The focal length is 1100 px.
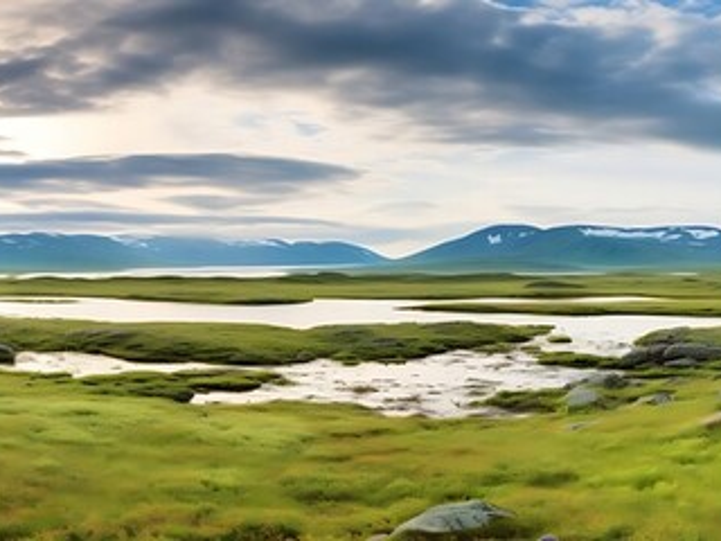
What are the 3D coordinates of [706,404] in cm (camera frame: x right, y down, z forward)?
(1778, 690, 5522)

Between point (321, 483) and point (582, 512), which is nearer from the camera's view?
point (582, 512)

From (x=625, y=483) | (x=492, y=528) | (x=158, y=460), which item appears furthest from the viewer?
(x=158, y=460)

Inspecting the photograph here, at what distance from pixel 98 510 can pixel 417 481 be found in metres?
11.1

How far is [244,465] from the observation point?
45.5 m

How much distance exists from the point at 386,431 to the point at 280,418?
7735 millimetres

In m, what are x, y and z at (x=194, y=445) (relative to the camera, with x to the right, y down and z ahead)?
(-7.32, 7.82, 50.36)

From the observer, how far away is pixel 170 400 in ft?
245

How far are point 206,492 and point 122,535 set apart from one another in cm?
610

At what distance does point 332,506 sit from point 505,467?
7.73 metres

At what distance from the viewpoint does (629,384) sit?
76.2 meters

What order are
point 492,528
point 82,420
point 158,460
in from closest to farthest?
point 492,528 → point 158,460 → point 82,420

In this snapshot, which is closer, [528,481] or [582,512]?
[582,512]

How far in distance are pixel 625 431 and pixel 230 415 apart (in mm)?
23233

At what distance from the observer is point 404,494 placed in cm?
3857

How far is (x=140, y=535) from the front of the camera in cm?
3420

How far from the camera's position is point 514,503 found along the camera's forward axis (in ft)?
114

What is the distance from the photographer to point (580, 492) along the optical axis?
36013 millimetres

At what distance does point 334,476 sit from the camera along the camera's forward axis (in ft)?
138

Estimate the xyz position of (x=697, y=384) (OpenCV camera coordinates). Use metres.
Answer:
(22.58, 7.63, 72.04)

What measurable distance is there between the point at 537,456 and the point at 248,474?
11.5 meters

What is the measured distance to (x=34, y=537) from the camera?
34136mm
